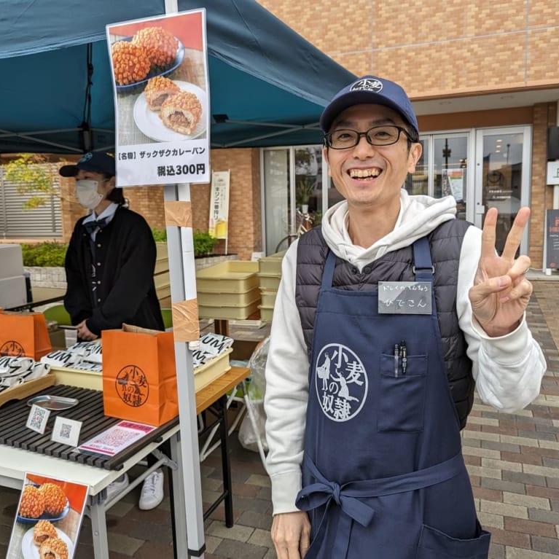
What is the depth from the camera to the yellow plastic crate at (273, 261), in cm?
389.1
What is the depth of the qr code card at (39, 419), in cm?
197.3
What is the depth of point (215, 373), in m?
2.539
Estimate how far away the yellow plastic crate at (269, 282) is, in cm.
392.0
